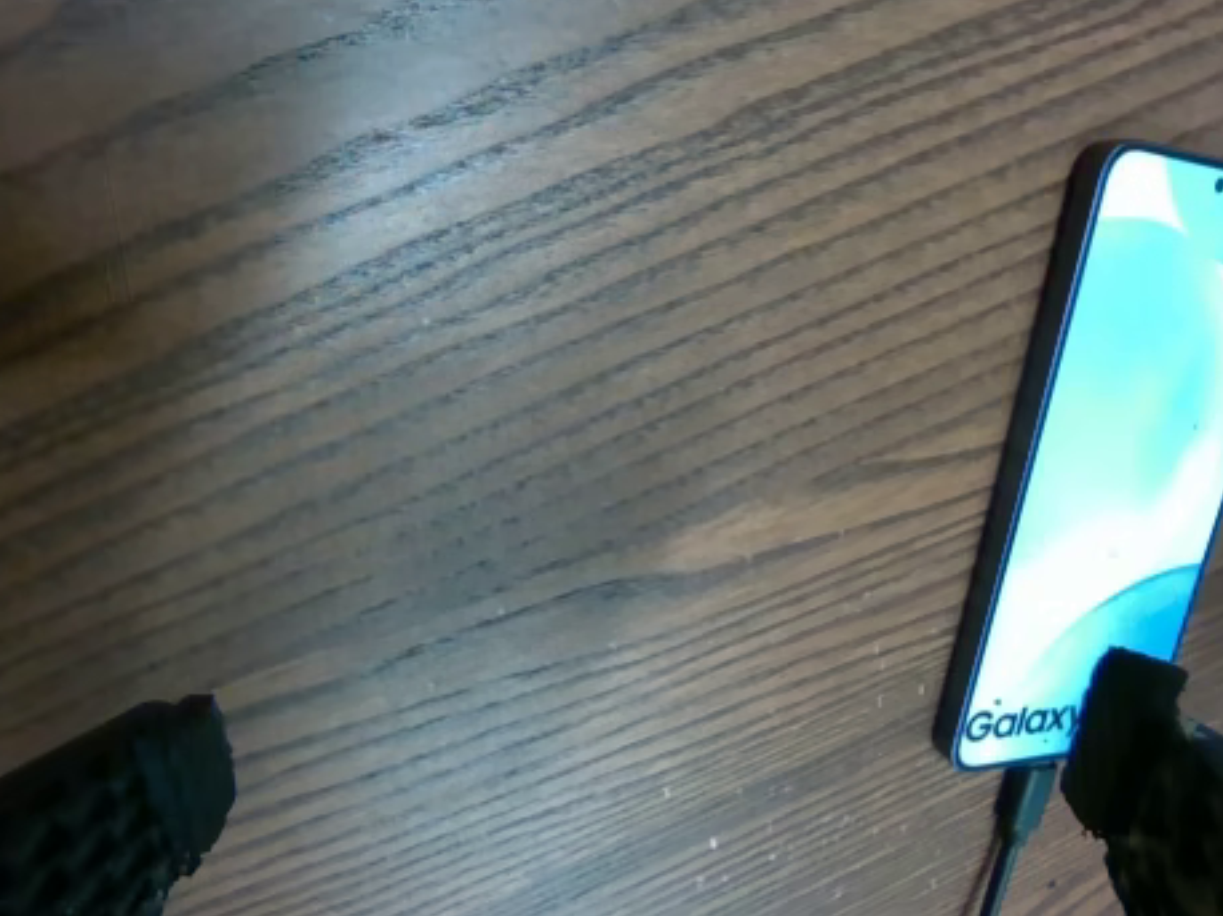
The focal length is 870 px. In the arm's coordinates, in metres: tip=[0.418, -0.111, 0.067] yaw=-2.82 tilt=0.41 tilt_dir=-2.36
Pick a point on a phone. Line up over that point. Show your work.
Phone: pixel (1184, 231)
Spot straight below the gripper: (467, 521)
Gap right in the image: about 0.165 m
Gap up in the image: about 0.053 m
Image right, in the arm's axes = (cos(yaw), sin(yaw)) = (cos(-2.82), sin(-2.82)) = (-0.949, -0.316)
Image up, in the arm's axes = (-sin(yaw), cos(yaw)) = (0.316, -0.949)
Move = gap right * image right + gap up * image up = 0.165 * (-0.949, -0.316) + 0.053 * (0.316, -0.949) = (-0.140, -0.102) m
New position = tip + move = (0.418, -0.111) + (-0.140, -0.102) = (0.278, -0.213) m
Length of the move = sqrt((-0.140)^2 + (-0.102)^2) = 0.173 m
Already lined up (within 0.02 m)? 0.173 >= 0.02, so no
